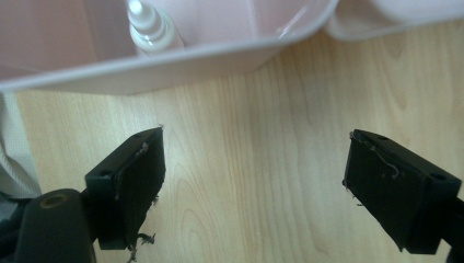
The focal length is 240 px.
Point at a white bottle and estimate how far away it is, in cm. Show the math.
Position in the image: (155, 35)
Edge pixels: (130, 29), (172, 20)
Span in the image = sqrt((172 - 130)^2 + (29 - 20)^2) = 43 px
Physical span: about 2.8 cm
Distance from the camera = focal length * physical span / span in the image = 240 * 2.8 / 43 = 15.6 cm
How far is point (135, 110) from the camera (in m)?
0.212
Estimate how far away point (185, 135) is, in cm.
21.8
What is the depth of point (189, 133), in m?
0.218
